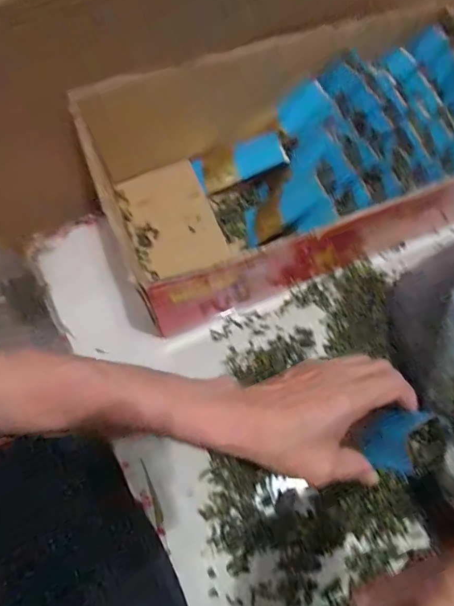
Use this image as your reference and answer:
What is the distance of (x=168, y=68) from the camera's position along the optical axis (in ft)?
1.360

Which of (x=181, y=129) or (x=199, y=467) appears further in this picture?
(x=181, y=129)

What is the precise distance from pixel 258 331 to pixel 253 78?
0.293 meters

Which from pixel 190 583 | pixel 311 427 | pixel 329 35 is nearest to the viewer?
pixel 311 427

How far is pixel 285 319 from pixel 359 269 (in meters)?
0.114

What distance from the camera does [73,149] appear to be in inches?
17.71

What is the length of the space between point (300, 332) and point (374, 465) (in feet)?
0.603

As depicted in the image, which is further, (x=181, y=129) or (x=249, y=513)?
(x=181, y=129)

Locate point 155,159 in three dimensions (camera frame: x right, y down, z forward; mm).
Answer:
(-88, -179, 513)

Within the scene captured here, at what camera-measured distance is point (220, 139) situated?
52.4 cm

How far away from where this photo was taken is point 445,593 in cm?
17.0

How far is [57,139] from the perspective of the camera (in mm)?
436

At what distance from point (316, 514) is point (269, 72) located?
48.0 cm

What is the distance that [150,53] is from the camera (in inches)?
15.42

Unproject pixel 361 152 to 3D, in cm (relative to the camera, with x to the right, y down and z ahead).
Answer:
(14.2, -15.7, 41.4)

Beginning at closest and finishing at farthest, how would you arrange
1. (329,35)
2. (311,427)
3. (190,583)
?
(311,427)
(190,583)
(329,35)

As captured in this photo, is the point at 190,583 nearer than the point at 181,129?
Yes

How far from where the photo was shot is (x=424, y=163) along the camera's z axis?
40.4 cm

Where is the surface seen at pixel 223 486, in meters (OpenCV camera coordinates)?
(-0.002, 0.183, 0.407)

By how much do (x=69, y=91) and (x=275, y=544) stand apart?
47.3 centimetres

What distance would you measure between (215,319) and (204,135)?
232 mm

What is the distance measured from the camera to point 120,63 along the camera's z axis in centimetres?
38.8

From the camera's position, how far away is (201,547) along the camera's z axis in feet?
1.273
